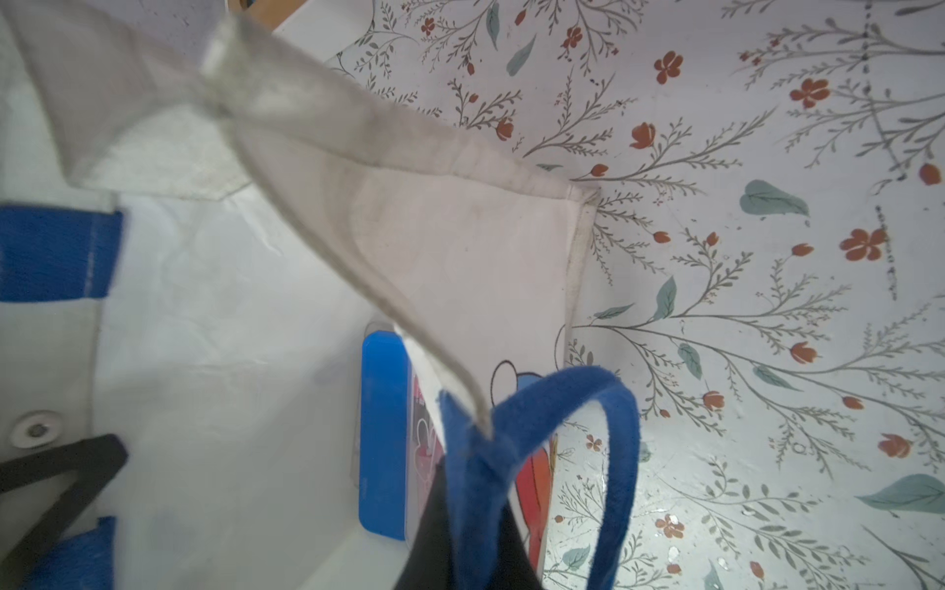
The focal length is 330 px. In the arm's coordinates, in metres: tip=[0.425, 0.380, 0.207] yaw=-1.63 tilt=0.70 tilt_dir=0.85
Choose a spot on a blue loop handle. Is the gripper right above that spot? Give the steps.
Blue loop handle: at (484, 463)
Going straight down, the gripper lands at: (606, 351)
Offset right in the picture ≈ 0.012 m (measured in the arm's xy plane; from this camera angle, the point appears left of the landing spot)
Offset up in the picture ≈ 0.014 m (measured in the arm's xy plane; from this camera angle, the point appears below the landing spot)
Picture right, in the arm's axes = (cos(yaw), sin(yaw)) = (cos(-1.63), sin(-1.63)) = (-0.059, -0.998)
Picture up, in the arm's axes = (-sin(yaw), cos(yaw)) = (0.998, -0.059)
Move = offset right × picture right + offset up × picture up = 0.012 × (-0.059, -0.998) + 0.014 × (0.998, -0.059) = (0.013, -0.013) m
Target = tip + move = (0.425, 0.380) + (0.013, -0.013) = (0.438, 0.367) m
Distance to move = √(0.013² + (-0.013)²) = 0.018 m
Lined up (within 0.02 m)? 0.018 < 0.02, so yes
